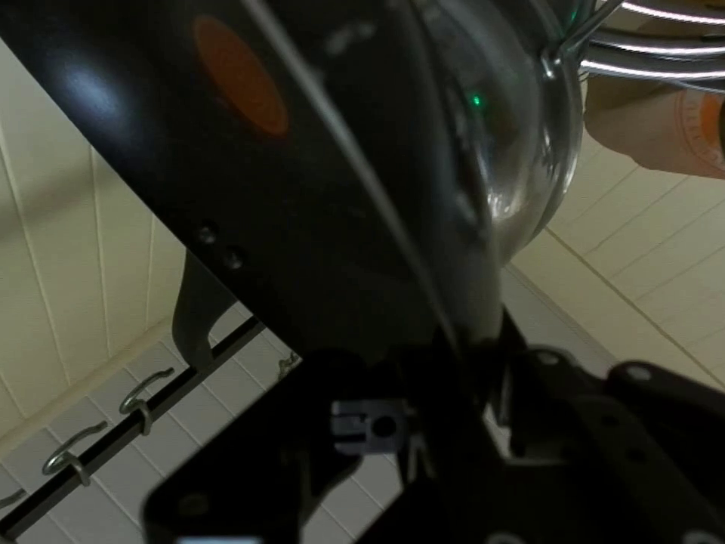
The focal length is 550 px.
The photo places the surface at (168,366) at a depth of 110 cm.
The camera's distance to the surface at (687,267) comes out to 128 cm.
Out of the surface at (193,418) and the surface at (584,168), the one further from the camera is the surface at (584,168).
